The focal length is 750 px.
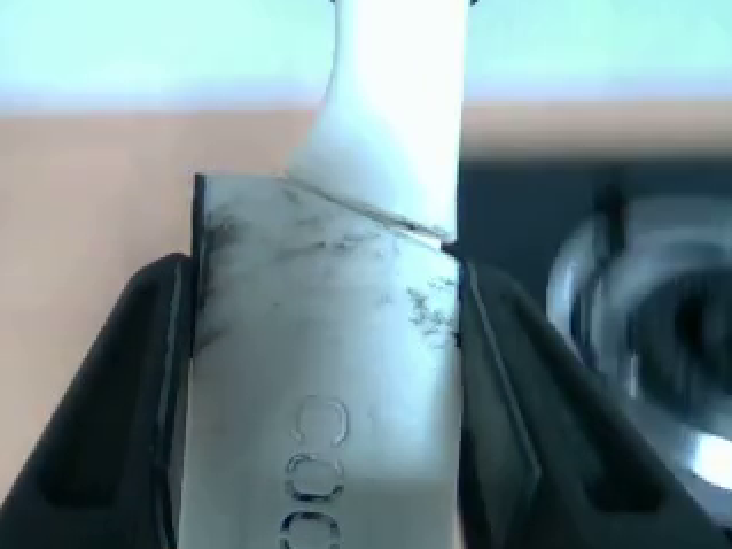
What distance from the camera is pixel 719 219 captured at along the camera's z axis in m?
0.540

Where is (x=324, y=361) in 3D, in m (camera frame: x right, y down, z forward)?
(-0.007, 0.015, 0.125)

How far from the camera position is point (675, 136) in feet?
2.012

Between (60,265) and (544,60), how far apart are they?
39.0 centimetres

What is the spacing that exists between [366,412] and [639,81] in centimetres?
55.6

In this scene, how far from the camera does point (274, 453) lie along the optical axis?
0.120 m

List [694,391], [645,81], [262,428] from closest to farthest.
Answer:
[262,428], [694,391], [645,81]

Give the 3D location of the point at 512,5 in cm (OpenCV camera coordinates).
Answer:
(10.0, -18.9, 55.0)

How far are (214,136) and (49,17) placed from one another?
0.149m

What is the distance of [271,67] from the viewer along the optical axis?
0.566 meters

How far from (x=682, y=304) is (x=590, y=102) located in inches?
8.01

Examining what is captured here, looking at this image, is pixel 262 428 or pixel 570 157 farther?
pixel 570 157

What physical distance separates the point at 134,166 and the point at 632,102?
0.394 m

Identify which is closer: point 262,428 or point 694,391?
point 262,428

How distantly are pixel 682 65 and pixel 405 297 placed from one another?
0.549 m

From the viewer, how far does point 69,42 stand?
21.04 inches

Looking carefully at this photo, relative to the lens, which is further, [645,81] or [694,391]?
[645,81]

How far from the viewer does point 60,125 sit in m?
0.581

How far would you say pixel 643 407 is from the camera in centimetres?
44.4

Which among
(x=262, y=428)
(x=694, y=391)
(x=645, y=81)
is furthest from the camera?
(x=645, y=81)

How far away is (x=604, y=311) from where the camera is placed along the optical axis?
0.487 metres

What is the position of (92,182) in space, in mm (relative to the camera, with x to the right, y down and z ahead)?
(-211, -70, 554)

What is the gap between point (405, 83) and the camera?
0.147m
